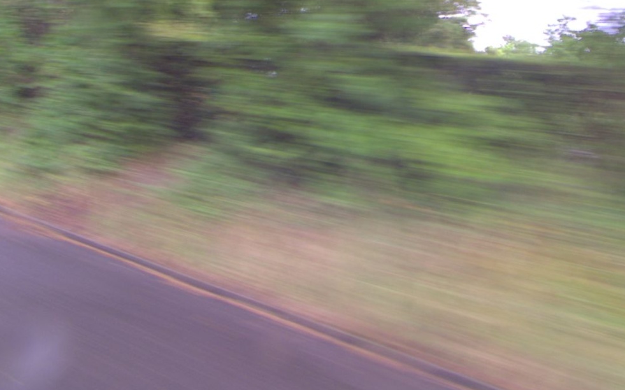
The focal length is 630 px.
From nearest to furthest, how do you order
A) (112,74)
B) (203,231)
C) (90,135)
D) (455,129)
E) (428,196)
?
(428,196), (455,129), (203,231), (112,74), (90,135)

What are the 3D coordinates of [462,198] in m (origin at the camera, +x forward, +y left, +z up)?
(4.89, -1.19, -0.03)

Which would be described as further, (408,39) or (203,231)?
(203,231)

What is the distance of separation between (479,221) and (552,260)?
76 cm

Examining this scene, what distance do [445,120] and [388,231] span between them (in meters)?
1.08

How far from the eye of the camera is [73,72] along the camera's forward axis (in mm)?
8196

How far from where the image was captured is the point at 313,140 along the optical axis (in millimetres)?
5360

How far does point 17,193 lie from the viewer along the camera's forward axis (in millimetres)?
8103

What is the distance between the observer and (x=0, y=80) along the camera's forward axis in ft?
34.1

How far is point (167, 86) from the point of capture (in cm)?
1094

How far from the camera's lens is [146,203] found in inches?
261

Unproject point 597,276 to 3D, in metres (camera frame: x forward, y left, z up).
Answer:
(4.11, -1.93, -0.54)

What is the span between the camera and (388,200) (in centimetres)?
552

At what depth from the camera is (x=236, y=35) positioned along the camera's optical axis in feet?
20.5

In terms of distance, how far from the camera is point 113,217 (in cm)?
729

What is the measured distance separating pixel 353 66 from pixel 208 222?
2045 mm

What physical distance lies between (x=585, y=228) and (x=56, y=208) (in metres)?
5.84

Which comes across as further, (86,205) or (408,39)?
(86,205)

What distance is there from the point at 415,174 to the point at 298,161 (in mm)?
1116

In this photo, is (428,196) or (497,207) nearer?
(497,207)

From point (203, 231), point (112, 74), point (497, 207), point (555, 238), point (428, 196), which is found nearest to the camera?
point (555, 238)

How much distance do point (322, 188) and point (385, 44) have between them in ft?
5.55

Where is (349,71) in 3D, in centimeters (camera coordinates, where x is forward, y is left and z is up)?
(566, -34, 108)
